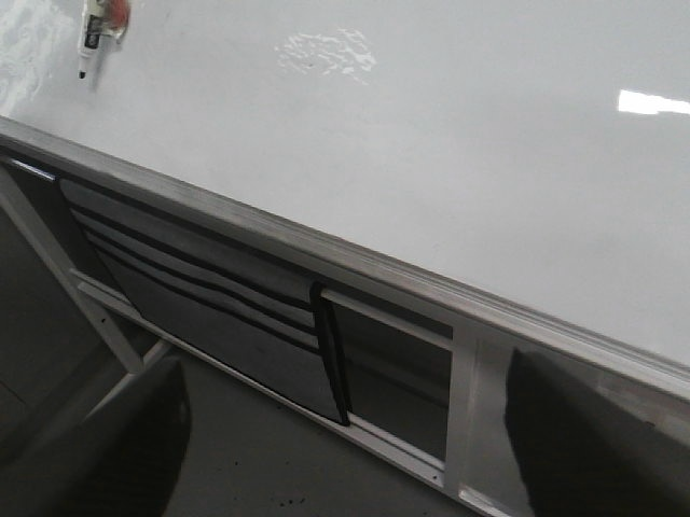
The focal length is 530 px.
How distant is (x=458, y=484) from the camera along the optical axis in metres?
0.629

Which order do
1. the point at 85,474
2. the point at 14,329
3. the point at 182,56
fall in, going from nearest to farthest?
the point at 85,474, the point at 182,56, the point at 14,329

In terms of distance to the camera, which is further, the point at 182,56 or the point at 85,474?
the point at 182,56

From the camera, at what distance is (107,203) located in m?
0.619

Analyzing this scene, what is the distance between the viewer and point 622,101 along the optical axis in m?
0.274

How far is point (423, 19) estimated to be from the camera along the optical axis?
31.7 cm

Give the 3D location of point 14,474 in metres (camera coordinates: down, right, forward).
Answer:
(0.030, -0.045, 0.071)

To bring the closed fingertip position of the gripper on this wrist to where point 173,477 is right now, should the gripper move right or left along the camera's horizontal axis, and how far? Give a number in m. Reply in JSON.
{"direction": "left", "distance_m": 0.035}

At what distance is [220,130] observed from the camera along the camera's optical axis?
0.412 m

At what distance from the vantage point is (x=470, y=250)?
330 mm

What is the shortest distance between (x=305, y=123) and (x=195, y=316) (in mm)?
413

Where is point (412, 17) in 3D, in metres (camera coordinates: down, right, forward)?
(-0.138, 0.038, 0.320)

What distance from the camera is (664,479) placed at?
0.066 metres

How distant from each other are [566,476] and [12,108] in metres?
0.609

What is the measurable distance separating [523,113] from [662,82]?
0.221ft

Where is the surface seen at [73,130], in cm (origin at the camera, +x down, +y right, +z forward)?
(-10.9, -25.7, 49.7)

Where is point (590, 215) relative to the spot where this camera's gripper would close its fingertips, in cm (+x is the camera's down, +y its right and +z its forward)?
(-4.9, 13.2, 17.5)

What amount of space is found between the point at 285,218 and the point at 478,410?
0.260m

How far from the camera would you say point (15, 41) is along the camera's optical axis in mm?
509

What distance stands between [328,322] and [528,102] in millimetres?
307

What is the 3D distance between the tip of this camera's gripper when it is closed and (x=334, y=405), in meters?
0.565

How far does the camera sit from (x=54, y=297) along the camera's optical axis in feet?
3.559

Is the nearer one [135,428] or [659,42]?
[135,428]

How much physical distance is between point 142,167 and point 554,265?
13.65 inches

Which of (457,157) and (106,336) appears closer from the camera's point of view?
(457,157)

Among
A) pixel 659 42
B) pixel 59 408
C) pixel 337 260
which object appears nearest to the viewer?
pixel 659 42

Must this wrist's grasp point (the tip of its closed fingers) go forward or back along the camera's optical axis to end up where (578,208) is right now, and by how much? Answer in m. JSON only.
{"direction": "forward", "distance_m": 0.178}
